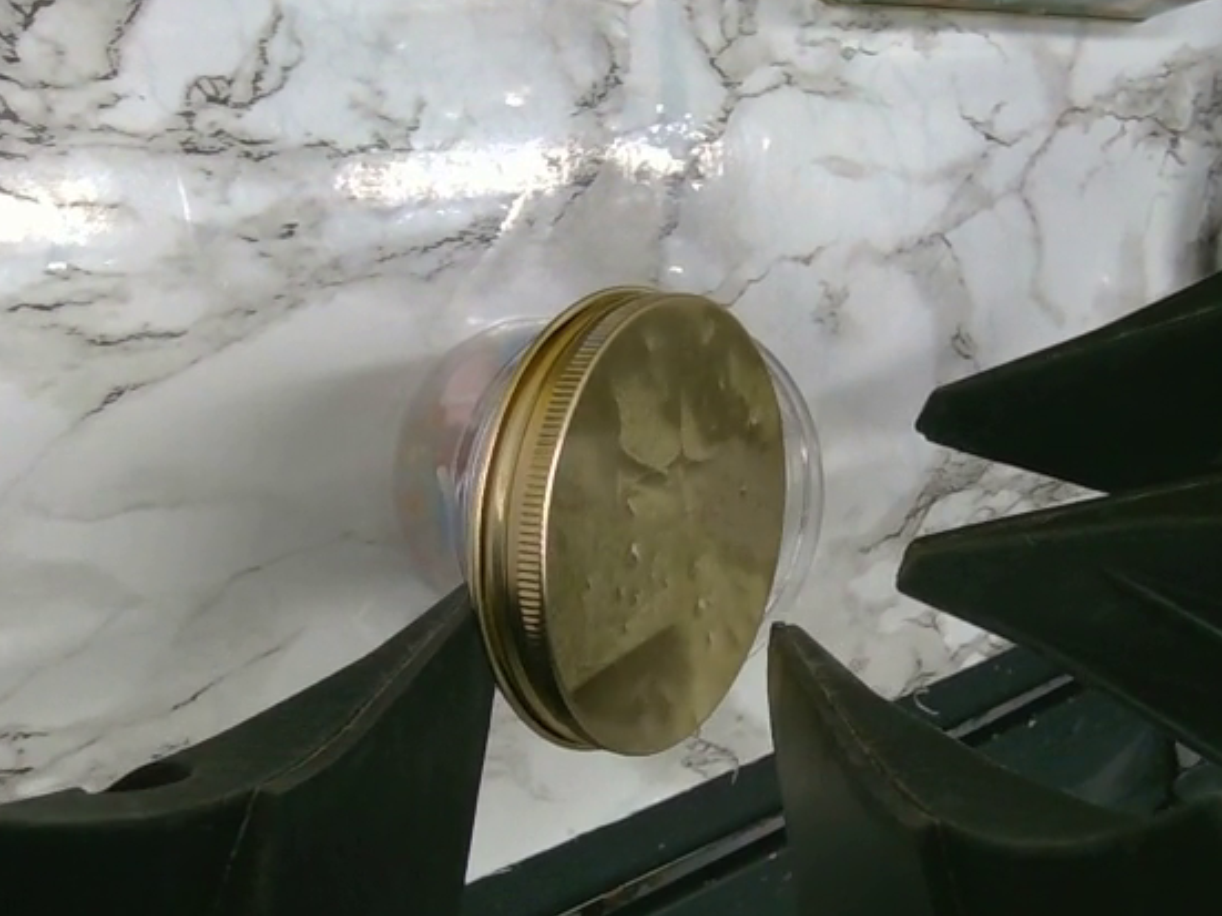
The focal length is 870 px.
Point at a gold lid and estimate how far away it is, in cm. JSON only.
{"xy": [630, 493], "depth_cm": 15.9}
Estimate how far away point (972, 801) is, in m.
0.073
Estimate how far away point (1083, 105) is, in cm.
30.8
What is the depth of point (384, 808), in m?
0.090
